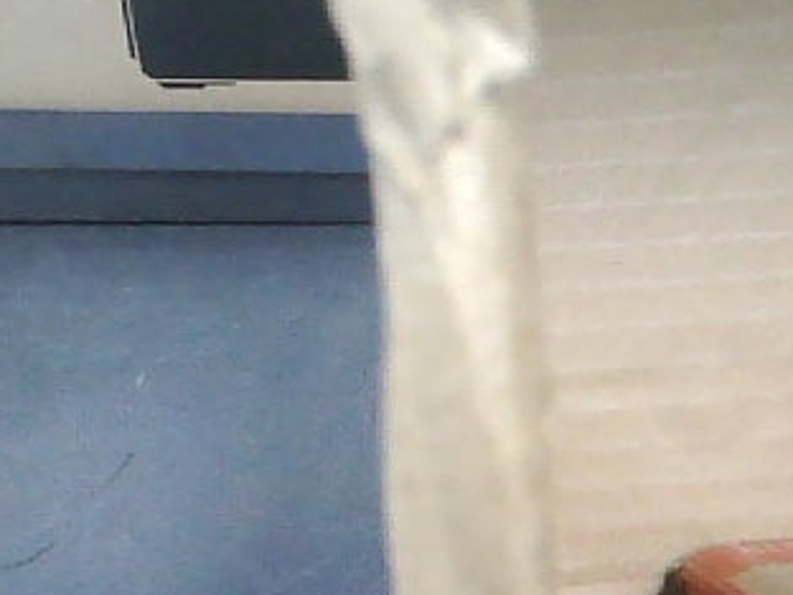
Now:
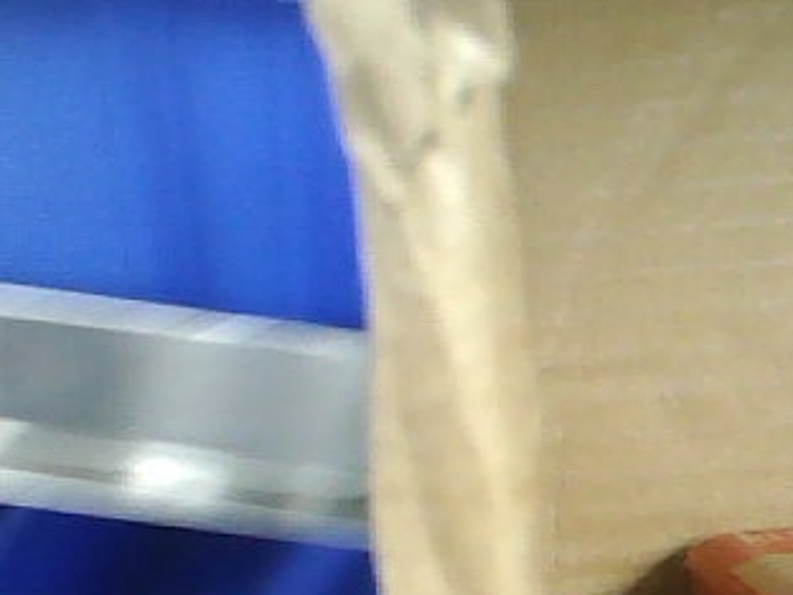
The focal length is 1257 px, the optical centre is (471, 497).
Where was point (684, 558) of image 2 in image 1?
[681, 567]
